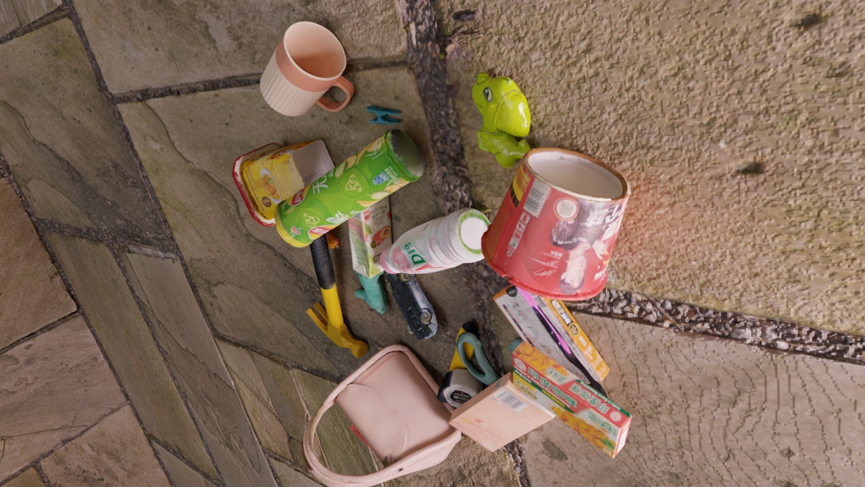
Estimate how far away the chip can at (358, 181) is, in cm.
82.0
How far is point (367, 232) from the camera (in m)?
0.887
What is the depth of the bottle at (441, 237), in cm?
82.8
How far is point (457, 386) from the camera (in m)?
0.914
